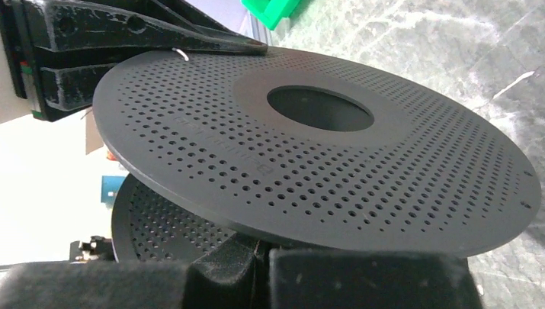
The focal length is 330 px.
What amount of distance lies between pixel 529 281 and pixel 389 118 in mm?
140

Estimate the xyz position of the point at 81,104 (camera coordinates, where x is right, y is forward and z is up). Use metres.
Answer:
(-0.098, 0.176, 0.025)

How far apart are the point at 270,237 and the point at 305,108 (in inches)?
3.91

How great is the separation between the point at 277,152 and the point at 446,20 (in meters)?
0.229

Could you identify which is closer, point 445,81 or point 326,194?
point 326,194

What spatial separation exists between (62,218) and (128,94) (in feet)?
9.986

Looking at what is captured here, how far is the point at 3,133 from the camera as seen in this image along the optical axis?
9.403ft

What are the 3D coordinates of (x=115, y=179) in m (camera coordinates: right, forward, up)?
(-1.314, 2.838, -0.212)

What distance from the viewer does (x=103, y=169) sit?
2.980m

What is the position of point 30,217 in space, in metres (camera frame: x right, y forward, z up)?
(-1.855, 2.615, -0.482)

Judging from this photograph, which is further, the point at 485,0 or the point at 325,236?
the point at 485,0

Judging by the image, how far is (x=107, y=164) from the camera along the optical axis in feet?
9.885

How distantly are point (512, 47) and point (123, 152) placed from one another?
0.245 metres

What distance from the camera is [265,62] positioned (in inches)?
7.99

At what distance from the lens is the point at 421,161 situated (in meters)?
0.133

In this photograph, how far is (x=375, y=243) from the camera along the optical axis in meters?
0.091

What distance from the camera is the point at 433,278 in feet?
0.101

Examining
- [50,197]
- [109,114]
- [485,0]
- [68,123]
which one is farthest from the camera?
[68,123]

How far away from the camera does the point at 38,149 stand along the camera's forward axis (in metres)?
2.893

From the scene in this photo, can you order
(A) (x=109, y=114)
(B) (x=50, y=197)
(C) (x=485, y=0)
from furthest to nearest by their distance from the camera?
(B) (x=50, y=197)
(C) (x=485, y=0)
(A) (x=109, y=114)

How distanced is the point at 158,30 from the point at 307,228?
0.479 feet

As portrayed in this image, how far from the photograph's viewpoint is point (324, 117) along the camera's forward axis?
174 mm

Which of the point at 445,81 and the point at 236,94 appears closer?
the point at 236,94
